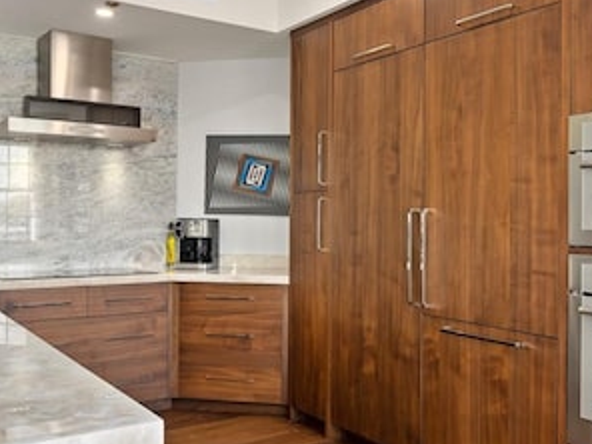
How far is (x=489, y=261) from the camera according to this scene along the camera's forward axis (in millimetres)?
2709

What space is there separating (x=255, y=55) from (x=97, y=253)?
5.69 feet

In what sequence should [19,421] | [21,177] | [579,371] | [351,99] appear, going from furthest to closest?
[21,177]
[351,99]
[579,371]
[19,421]

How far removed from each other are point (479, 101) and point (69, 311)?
2.57m

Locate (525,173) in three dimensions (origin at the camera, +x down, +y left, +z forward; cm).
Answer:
(-19, -88, 255)

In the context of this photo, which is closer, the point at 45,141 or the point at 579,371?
the point at 579,371

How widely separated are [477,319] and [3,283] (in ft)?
8.39

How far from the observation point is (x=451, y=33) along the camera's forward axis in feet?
9.54

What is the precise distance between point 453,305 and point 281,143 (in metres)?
2.27

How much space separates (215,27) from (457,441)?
2669mm

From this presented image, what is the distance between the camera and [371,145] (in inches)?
132

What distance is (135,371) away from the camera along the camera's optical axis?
163 inches

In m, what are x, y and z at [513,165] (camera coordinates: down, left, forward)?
(-0.22, -0.86, 2.61)

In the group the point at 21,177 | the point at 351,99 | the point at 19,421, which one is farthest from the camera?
the point at 21,177

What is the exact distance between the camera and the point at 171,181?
16.1 feet

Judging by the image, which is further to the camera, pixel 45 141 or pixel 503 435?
pixel 45 141

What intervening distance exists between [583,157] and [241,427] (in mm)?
2519

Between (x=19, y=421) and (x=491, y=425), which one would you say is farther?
(x=491, y=425)

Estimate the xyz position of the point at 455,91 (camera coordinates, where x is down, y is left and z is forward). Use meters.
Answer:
(-0.56, -0.69, 2.87)

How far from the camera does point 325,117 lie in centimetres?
372

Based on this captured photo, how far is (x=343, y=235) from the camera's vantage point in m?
3.58

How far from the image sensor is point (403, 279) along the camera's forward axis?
3.17 meters

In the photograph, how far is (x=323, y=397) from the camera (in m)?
3.74
